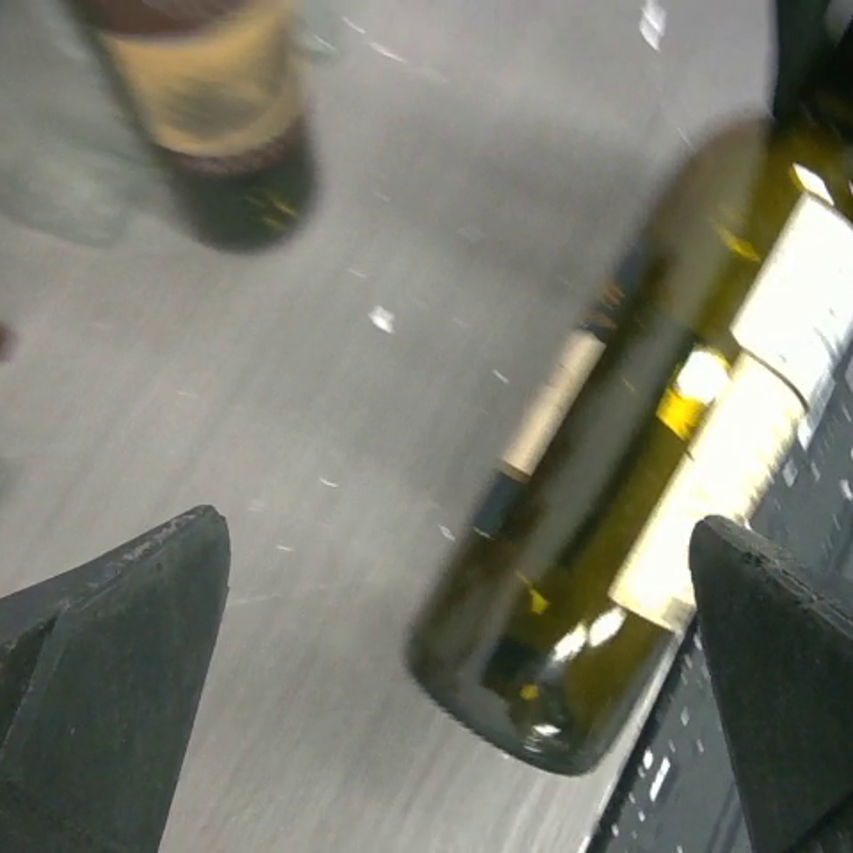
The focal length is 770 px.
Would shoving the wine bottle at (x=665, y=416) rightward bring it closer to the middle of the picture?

no

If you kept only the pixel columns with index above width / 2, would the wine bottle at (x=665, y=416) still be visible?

yes

